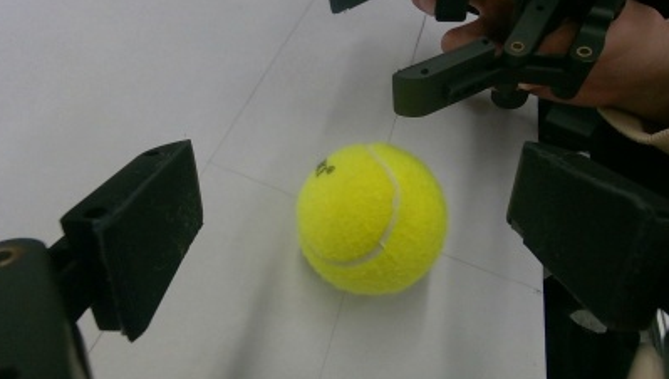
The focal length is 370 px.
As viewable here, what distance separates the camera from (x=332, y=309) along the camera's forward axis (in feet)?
0.569

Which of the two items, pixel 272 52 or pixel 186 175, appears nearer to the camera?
pixel 186 175

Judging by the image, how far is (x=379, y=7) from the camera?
0.328 m

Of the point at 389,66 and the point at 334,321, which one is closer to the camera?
the point at 334,321

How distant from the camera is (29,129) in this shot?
18.5 centimetres

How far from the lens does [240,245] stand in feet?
0.589

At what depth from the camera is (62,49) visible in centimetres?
21.8

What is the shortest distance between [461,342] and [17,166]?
23.3 cm

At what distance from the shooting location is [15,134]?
0.182 m

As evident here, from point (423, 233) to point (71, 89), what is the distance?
20.8cm

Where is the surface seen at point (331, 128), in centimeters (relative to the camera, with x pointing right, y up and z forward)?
(-0.2, 3.9, 23.5)

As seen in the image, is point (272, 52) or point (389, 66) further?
point (389, 66)

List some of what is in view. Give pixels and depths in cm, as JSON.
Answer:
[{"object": "ball", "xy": [371, 217], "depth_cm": 13.5}]

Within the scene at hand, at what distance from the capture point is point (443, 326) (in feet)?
0.597

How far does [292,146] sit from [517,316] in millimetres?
157

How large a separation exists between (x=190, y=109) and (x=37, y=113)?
0.251 ft

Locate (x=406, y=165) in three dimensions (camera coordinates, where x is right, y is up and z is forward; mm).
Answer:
(29, 10, 145)

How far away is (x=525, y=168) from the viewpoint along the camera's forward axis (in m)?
0.094
